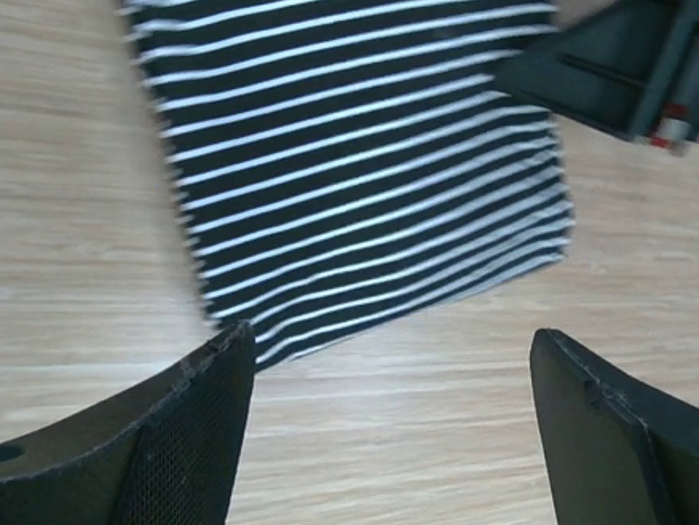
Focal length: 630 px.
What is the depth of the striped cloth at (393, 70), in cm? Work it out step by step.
Real size: about 19.3 cm
Endpoints: (162, 137), (550, 25)
Apparent size = sqrt((550 - 162)^2 + (137 - 25)^2) = 404 px
Depth = focal length * real size / apparent size = 630 * 19.3 / 404 = 30.1 cm
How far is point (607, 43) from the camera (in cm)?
26.8
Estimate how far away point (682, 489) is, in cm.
7.2
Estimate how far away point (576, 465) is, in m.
0.113
